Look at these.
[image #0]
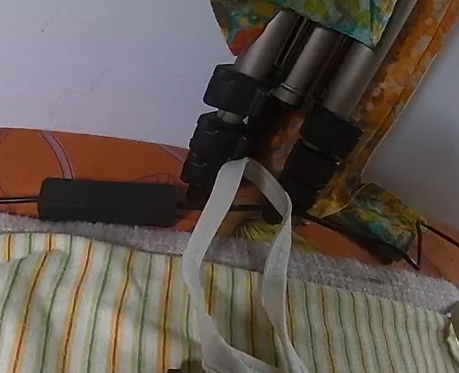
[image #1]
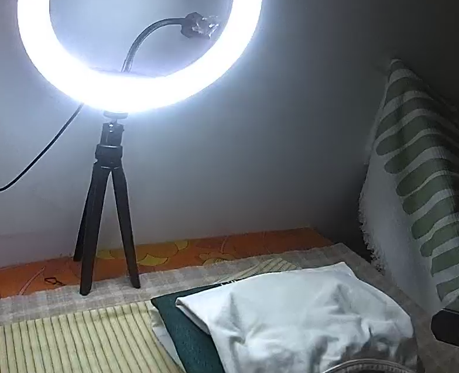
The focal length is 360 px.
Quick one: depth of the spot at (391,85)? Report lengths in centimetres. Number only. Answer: 65.8
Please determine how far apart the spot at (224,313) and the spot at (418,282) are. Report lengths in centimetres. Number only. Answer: 48.2
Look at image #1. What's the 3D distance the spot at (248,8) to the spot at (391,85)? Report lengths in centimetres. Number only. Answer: 41.3
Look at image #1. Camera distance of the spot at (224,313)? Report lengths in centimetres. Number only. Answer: 30.8
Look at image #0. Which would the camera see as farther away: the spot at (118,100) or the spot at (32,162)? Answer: spot at (118,100)
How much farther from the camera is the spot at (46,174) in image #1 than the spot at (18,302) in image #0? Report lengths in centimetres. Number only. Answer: 30.2
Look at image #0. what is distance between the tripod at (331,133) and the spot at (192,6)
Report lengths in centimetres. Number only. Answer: 10.4
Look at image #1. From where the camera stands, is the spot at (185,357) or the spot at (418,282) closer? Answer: spot at (185,357)
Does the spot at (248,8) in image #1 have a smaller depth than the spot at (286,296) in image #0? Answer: no
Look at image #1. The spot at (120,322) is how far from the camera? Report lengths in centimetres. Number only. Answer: 36.9
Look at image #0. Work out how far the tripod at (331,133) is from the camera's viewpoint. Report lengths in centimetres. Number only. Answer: 17.2
